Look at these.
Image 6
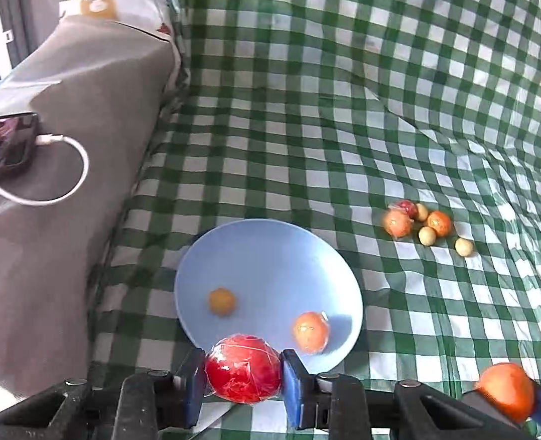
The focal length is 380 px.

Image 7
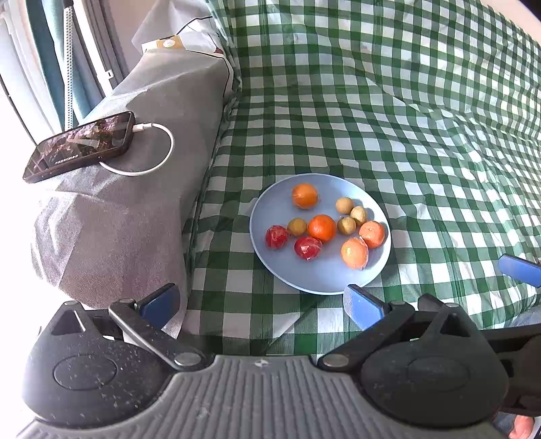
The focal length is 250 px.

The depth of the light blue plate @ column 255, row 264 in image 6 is 413 mm.
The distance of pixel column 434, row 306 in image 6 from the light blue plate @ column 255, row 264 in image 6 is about 230 mm.
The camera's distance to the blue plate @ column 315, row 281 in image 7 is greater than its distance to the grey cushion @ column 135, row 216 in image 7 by 78 mm.
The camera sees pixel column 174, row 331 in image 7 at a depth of 236 mm.
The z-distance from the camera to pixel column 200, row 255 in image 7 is 327 mm.
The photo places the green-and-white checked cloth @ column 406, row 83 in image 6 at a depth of 666 mm.
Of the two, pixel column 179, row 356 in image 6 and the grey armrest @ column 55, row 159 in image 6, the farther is pixel column 179, row 356 in image 6.
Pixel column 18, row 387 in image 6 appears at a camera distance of 204 mm.
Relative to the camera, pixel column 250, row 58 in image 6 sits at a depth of 634 mm.
